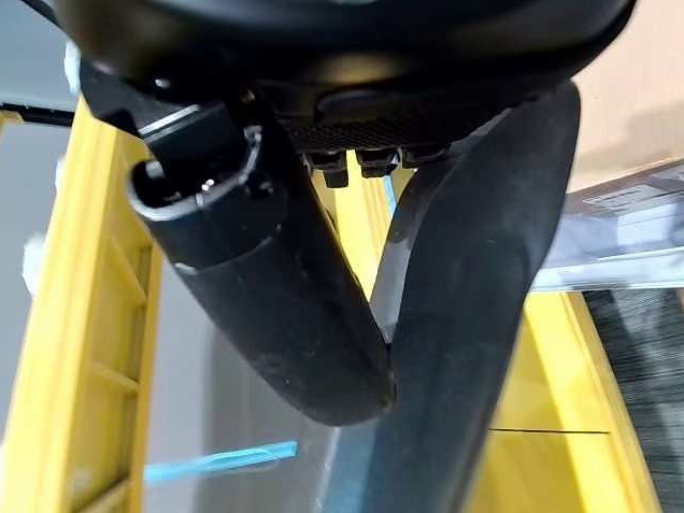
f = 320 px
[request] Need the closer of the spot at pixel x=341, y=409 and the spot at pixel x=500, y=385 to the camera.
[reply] The spot at pixel x=341, y=409.
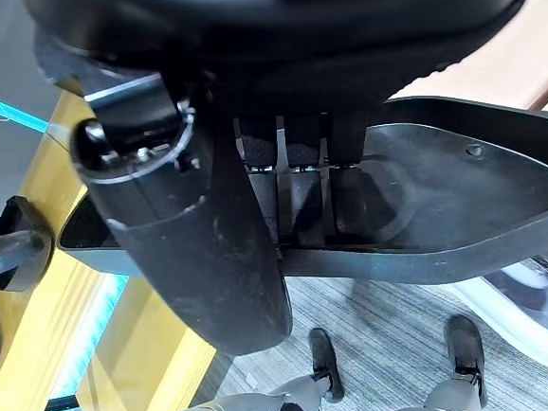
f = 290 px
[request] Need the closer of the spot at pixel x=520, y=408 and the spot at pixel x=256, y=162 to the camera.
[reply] The spot at pixel x=256, y=162.
